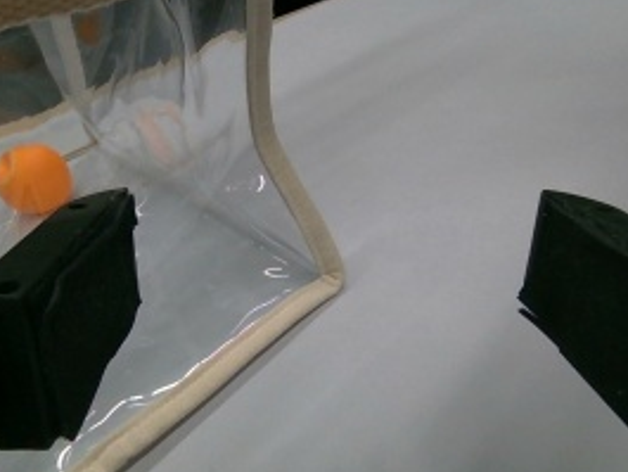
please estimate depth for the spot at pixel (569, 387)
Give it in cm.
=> Roughly 16.7 cm from the viewpoint.
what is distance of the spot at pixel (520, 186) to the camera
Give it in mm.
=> 262 mm from the camera.
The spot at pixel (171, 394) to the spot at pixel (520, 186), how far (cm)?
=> They're about 19.3 cm apart.
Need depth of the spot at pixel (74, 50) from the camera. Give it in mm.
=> It's 313 mm away.
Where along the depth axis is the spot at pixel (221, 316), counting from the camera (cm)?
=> Close to 21.1 cm.
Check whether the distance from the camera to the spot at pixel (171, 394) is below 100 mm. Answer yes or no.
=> no
